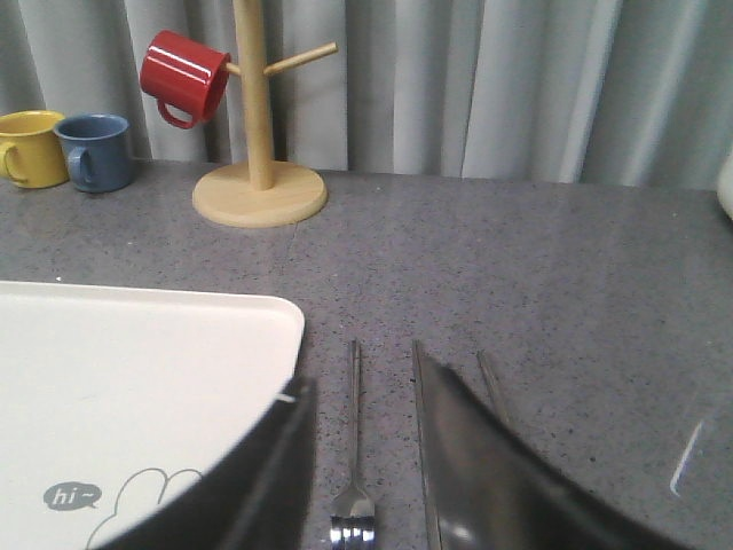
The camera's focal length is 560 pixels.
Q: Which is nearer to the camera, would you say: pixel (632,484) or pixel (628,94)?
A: pixel (632,484)
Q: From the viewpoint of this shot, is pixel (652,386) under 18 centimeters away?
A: no
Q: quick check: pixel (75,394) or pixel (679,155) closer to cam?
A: pixel (75,394)
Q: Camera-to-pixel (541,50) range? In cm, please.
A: 62.8
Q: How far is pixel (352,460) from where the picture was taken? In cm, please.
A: 35.2
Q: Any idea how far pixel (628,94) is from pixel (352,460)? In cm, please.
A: 54.2
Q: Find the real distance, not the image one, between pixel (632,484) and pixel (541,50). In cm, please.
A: 46.5
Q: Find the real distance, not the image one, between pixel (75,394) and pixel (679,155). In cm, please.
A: 69.8
